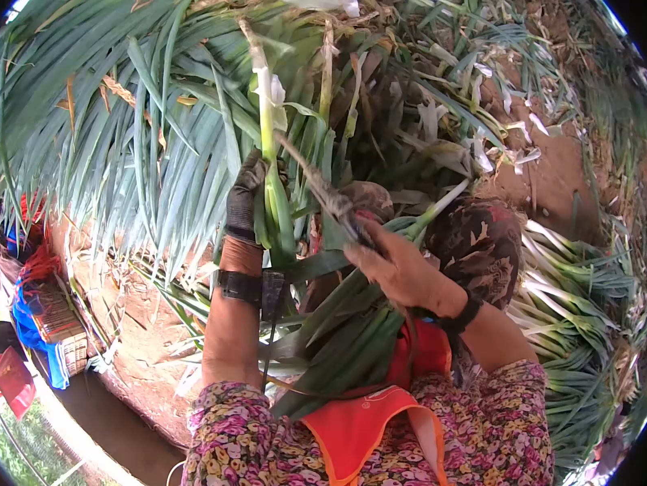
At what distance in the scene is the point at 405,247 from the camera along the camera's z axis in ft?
0.85

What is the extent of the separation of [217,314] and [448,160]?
0.67 m

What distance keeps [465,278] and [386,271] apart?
179 mm

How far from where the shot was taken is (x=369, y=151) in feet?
2.21

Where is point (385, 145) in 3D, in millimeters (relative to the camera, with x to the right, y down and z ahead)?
(177, -274, 652)

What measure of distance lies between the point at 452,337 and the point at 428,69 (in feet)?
2.91

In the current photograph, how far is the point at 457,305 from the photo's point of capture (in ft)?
0.79

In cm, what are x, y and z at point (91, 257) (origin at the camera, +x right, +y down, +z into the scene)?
(-59.2, 3.5, 42.9)

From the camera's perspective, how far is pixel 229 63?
36.6 centimetres

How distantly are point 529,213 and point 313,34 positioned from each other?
88.8 centimetres

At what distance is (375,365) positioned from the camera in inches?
12.85

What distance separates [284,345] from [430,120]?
0.67 metres

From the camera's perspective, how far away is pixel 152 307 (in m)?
0.75

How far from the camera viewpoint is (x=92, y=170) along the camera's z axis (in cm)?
34.7

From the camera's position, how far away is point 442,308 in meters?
0.25

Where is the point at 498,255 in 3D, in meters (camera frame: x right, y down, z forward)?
(0.262, 0.017, 0.303)

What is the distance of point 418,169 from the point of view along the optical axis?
63.4 centimetres

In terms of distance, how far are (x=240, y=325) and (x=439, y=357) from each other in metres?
0.29
